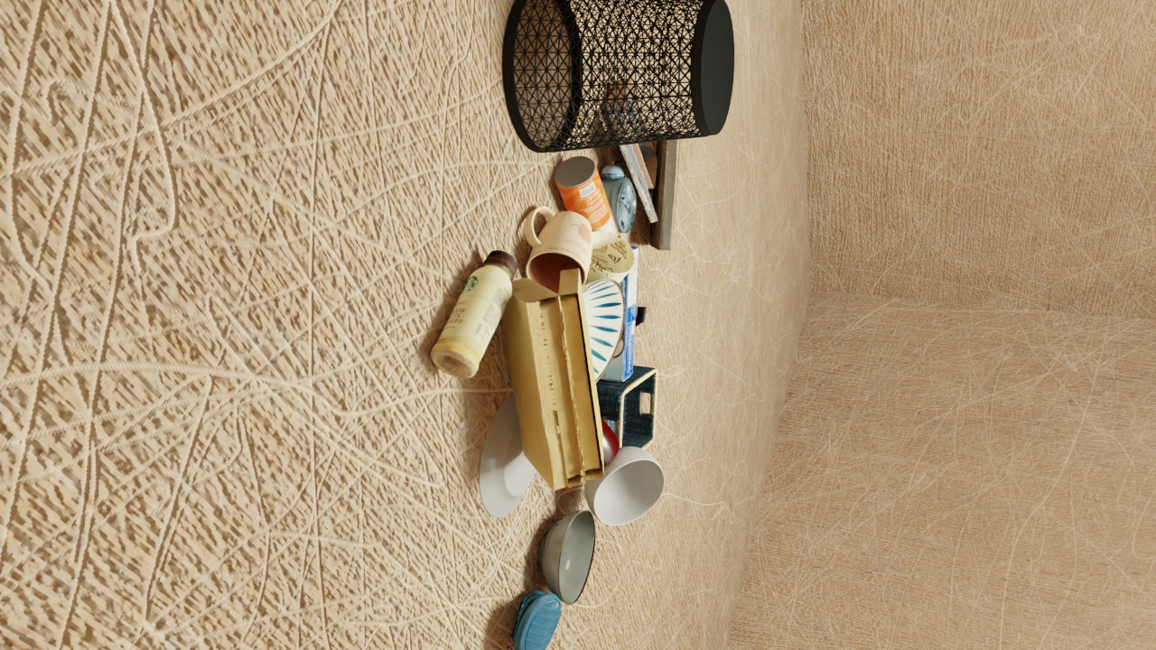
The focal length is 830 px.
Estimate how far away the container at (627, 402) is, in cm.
146.1
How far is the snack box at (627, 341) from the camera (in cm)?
140.3
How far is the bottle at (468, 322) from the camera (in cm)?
97.6
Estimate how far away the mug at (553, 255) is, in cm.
114.1
